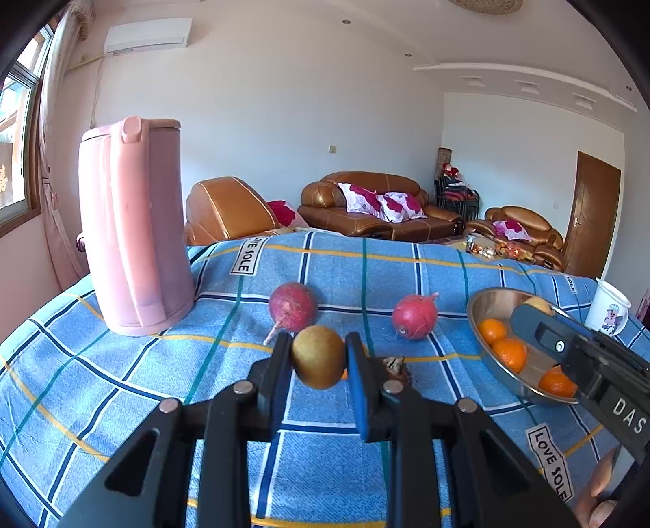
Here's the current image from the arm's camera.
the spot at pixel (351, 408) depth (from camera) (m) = 0.18
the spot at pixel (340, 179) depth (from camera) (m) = 2.60
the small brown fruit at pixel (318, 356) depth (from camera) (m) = 0.10
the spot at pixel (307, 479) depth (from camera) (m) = 0.12
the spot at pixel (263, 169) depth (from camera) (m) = 2.28
